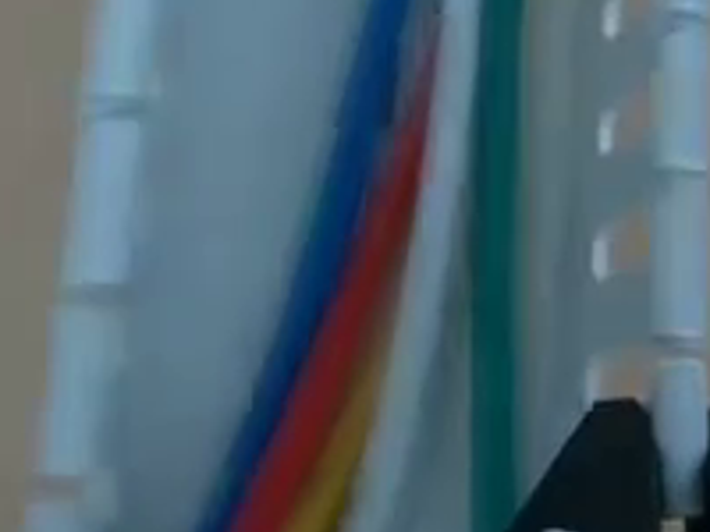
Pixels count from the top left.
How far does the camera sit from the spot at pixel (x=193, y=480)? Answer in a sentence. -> The spot at pixel (x=193, y=480) has a depth from the camera of 0.132 meters.
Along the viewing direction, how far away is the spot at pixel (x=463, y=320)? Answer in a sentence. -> The spot at pixel (x=463, y=320) has a depth from the camera of 0.131 meters.
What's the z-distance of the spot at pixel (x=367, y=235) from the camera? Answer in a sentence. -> The spot at pixel (x=367, y=235) sits 0.133 meters from the camera.
